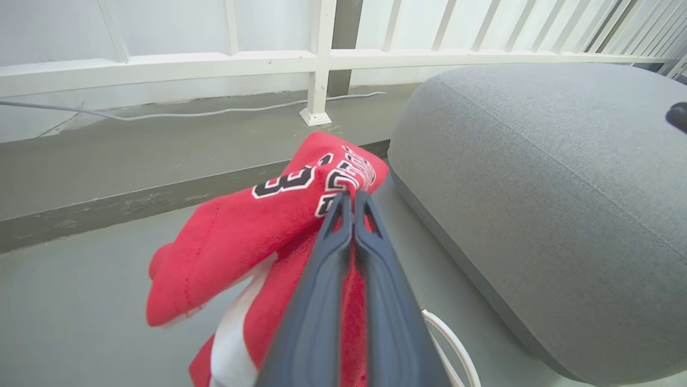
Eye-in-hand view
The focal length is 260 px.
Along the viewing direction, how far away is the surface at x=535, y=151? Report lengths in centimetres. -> 34.7 cm.
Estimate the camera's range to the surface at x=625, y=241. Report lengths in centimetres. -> 27.5 cm.
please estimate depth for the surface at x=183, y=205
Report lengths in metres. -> 0.543 m.
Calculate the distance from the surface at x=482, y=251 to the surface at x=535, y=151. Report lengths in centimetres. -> 17.4 cm.
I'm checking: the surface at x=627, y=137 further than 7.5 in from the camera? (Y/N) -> Y.
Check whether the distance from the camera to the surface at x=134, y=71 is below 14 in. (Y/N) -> N.
